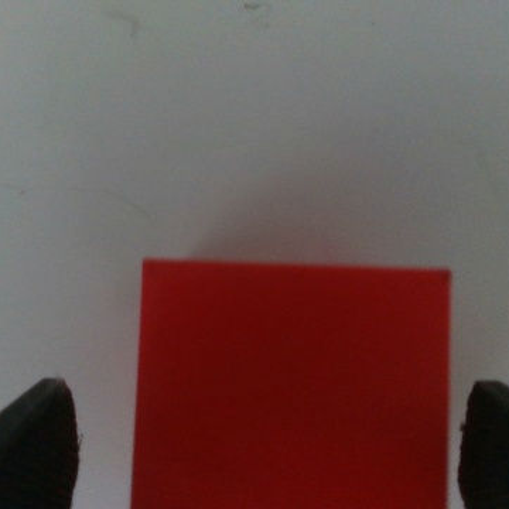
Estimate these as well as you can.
**Question:** the cube located at (294, 382) relative to the jaws, all three axes please
[mm]
**Answer:** 3 to the right, then 13 up, then 8 back

